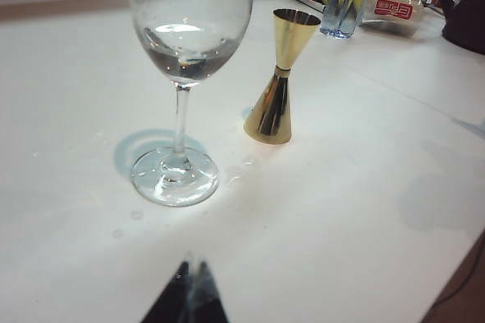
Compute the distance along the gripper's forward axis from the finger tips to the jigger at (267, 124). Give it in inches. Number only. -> 10.5
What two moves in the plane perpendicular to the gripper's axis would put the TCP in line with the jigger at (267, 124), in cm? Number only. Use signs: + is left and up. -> (-4.5, -10.3)
